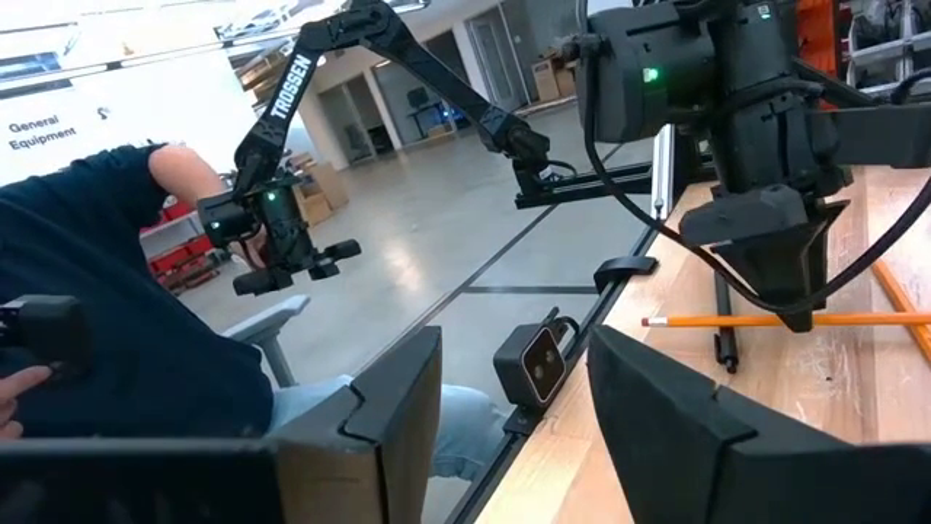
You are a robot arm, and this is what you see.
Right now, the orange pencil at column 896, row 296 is 344 millimetres from the gripper tips.
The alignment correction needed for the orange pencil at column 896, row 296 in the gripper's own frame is 277 millimetres right and 74 millimetres down.
